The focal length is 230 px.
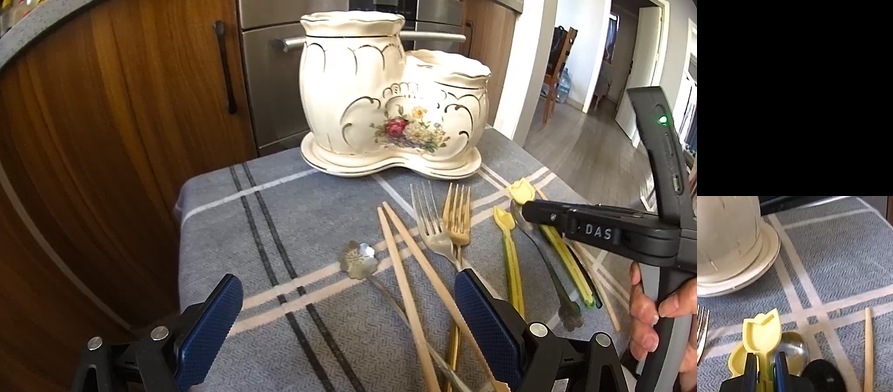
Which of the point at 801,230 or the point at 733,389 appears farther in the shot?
the point at 801,230

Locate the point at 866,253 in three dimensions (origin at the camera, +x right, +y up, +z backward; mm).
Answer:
(66, 36, -201)

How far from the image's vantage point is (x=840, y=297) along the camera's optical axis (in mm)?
174

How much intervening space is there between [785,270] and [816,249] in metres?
0.04

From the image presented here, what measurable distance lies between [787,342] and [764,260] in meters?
0.07

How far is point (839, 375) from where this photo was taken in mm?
123

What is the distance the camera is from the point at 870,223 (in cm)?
23.1

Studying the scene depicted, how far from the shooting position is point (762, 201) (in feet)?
1.56

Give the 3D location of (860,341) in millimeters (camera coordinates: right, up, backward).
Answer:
(44, -31, -147)

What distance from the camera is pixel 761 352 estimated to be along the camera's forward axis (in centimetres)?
11.7

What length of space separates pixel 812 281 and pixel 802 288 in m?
0.01

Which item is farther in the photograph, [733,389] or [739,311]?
[739,311]

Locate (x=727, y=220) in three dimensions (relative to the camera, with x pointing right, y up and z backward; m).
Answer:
(-0.042, 0.047, -0.135)

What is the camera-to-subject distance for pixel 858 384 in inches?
5.03

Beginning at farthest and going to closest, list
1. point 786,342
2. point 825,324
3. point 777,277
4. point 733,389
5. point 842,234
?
point 842,234, point 777,277, point 825,324, point 786,342, point 733,389

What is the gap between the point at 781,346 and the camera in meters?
0.13

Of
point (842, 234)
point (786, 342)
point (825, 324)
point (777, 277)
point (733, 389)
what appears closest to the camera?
point (733, 389)

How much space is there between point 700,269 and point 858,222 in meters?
0.17

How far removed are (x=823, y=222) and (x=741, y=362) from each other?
0.564 feet

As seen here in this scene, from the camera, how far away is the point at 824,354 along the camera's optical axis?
0.474 feet

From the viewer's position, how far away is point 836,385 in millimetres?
118

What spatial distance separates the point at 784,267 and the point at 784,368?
0.12 metres
